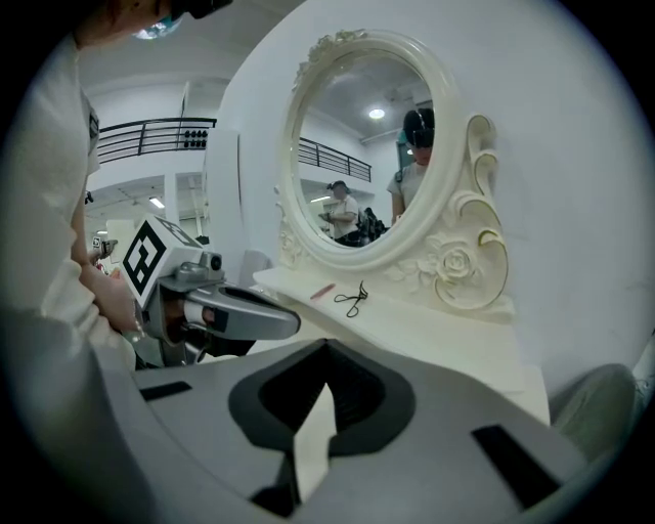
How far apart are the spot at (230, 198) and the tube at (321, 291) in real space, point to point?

44.8 in

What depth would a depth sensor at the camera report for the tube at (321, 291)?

14.6 in

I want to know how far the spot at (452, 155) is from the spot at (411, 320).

10.6 in

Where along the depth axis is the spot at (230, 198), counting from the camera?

40.2 in

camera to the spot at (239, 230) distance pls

43.5 in

